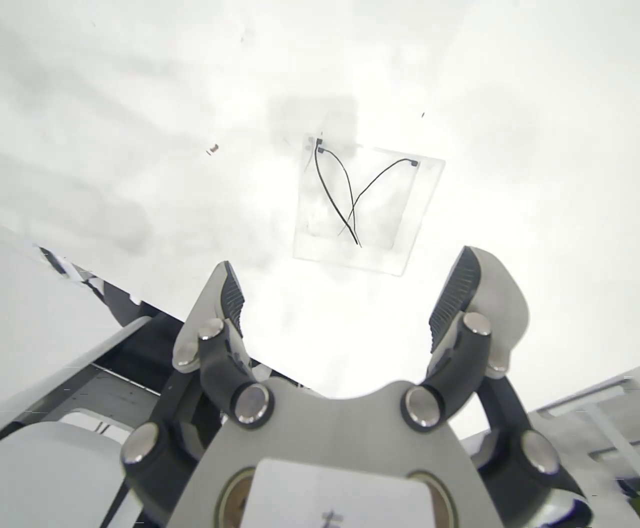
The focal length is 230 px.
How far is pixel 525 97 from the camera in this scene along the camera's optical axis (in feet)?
0.510

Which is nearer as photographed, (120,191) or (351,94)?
(351,94)

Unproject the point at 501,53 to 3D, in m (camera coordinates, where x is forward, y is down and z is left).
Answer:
(0.145, -0.126, -0.106)

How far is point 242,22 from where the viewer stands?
146 mm

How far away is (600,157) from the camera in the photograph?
0.169 meters

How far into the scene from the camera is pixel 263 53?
153 millimetres

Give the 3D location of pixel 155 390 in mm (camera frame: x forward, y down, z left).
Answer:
(575, 371, 475)

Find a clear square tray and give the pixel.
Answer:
[425,200]

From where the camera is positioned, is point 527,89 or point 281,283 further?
point 281,283

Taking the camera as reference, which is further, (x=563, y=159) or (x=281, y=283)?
(x=281, y=283)

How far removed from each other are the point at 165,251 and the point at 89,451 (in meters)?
0.327

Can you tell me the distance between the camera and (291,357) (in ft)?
1.009

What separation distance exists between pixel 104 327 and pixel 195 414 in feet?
5.761

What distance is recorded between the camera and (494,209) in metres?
0.193

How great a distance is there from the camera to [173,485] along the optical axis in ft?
0.178

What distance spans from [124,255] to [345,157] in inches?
10.10

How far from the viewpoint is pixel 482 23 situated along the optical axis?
139 mm

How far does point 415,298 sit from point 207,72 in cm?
26.9
